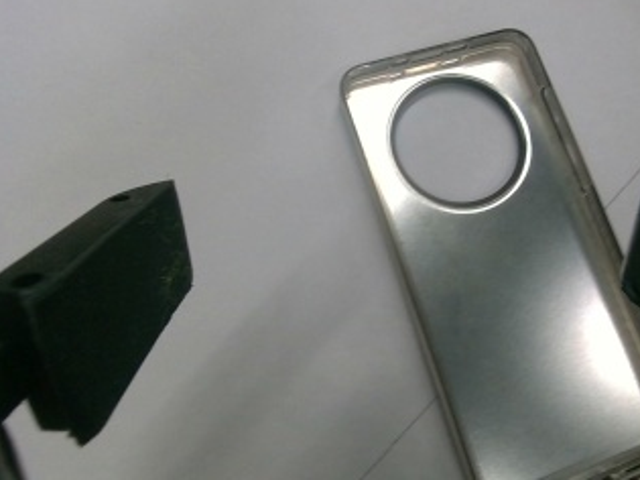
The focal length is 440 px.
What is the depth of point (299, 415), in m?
0.14
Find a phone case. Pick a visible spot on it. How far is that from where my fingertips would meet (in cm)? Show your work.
Where the fingertips would meet: pixel (397, 217), depth ≈ 10.8 cm
Phone case: pixel (517, 287), depth ≈ 16.2 cm
Ahead = object depth - fingertip depth = 16.2 - 10.8 = 5.4 cm
Right of the fingertips ≈ 4.6 cm
Down from the fingertips ≈ 2.4 cm
Distance = √(ahead² + right² + down²) = √(5.4² + 4.6² + 2.4²) = 7.5 cm
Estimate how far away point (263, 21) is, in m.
0.18
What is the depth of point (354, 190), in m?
0.16
